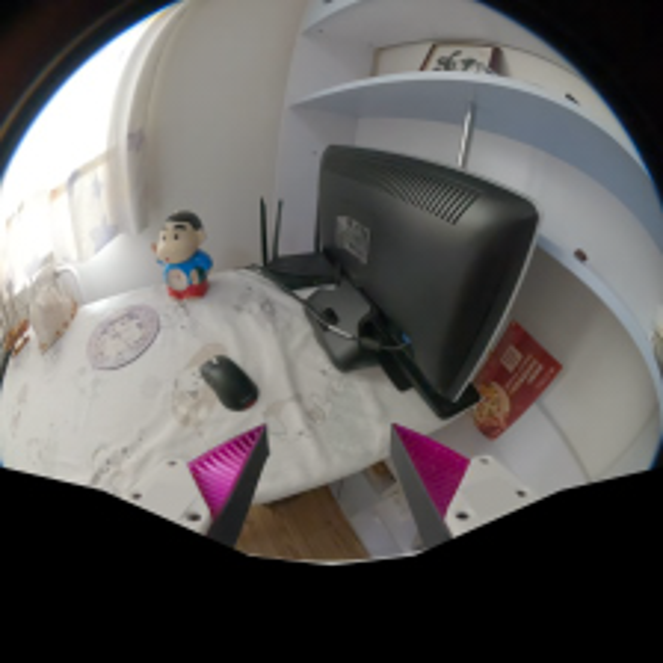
Operator: Tell me how far into the scene the white marble-look table at pixel <134, 415> sits, measured from the camera.
Robot: 13 in
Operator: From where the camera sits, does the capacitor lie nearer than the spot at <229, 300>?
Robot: I don't see a capacitor.
Operator: does the spot at <170, 217> exceed 8 in in distance from the camera
Robot: yes
Operator: Can you tell how far the spot at <406, 267> is from the camera?
Robot: 13 in
Operator: Point to a black monitor.
Robot: <430, 238>
Operator: Is a round clock-like disc visible?
Robot: yes
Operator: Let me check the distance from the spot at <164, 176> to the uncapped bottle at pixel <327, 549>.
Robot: I can't tell, because I don't see any uncapped bottle.
